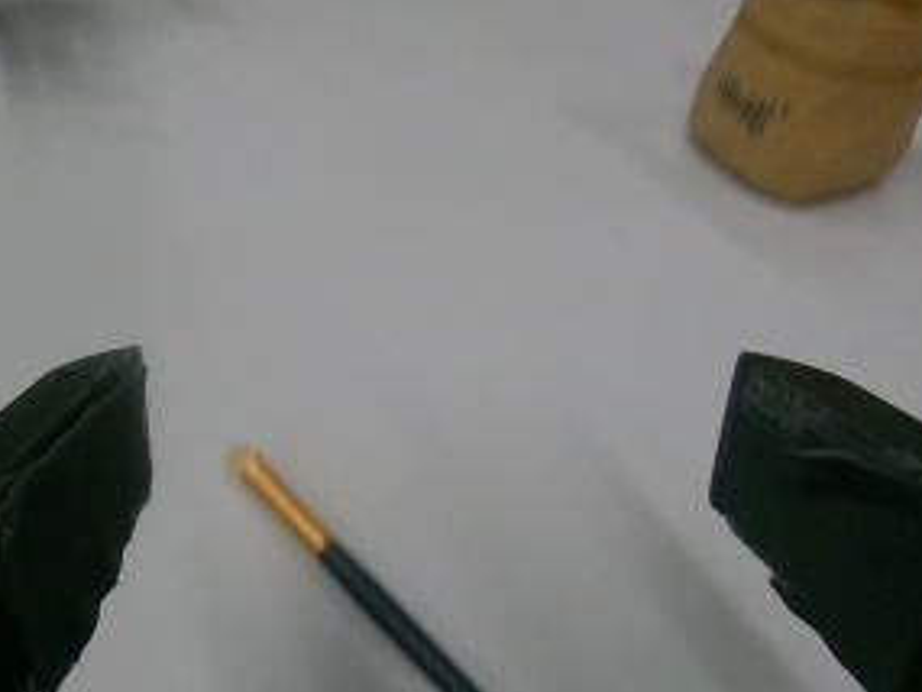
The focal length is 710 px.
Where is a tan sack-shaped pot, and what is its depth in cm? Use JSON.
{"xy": [829, 92], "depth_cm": 25.7}
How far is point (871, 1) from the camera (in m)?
0.29
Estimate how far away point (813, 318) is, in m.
0.25
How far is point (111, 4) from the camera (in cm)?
47.1
